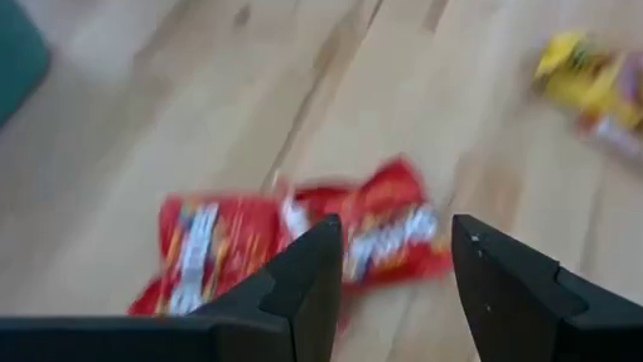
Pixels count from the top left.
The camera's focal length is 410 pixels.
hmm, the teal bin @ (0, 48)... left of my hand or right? left
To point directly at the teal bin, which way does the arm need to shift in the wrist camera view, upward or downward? up
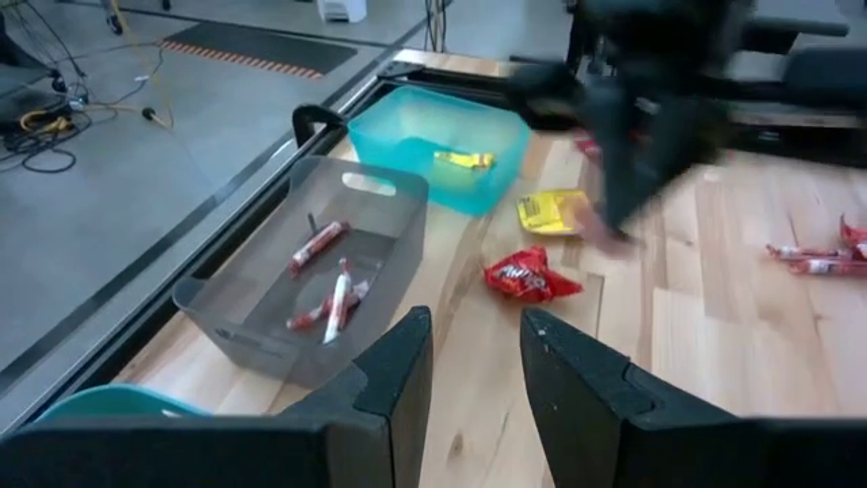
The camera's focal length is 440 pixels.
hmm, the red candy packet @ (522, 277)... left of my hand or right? right
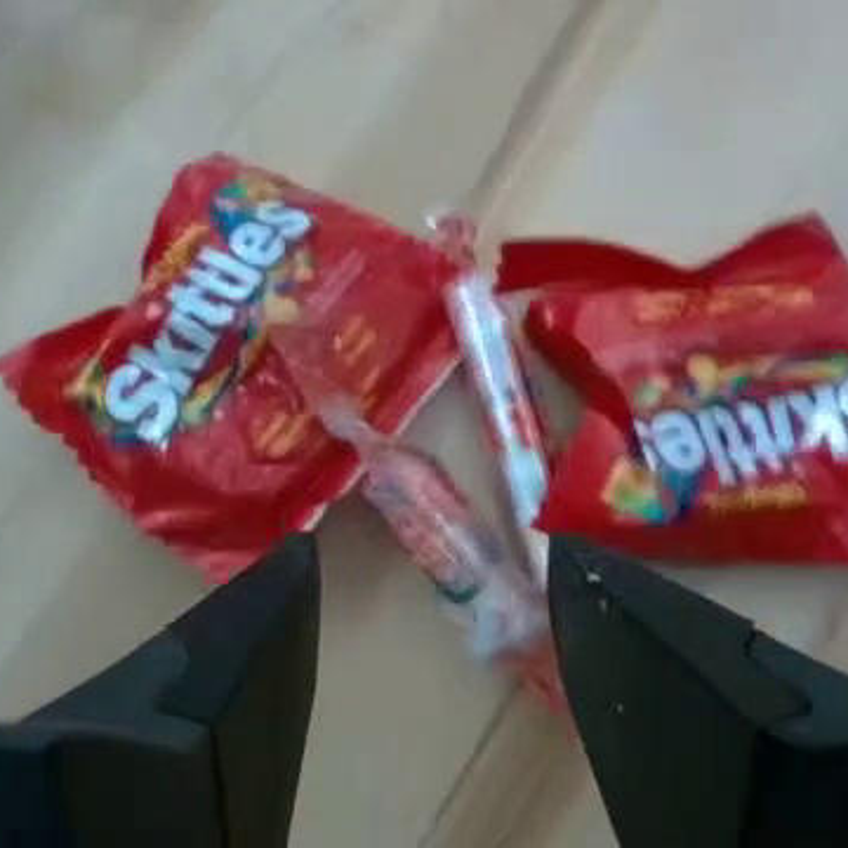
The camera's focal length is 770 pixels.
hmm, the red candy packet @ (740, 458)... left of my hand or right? right
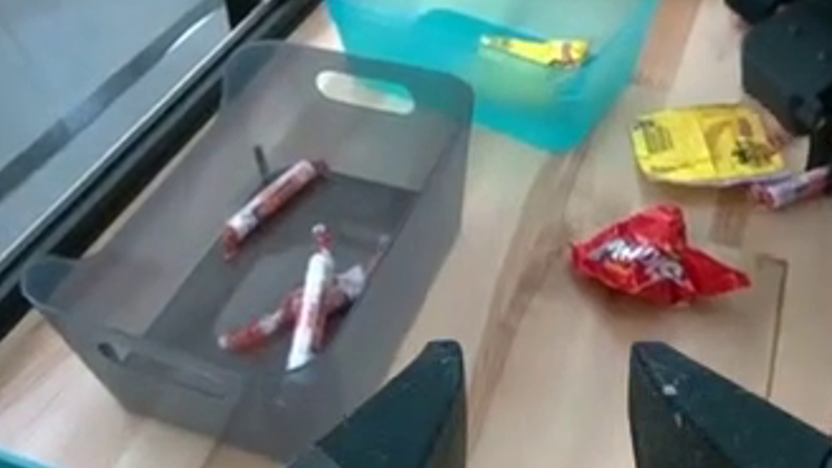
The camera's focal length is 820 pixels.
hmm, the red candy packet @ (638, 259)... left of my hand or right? right
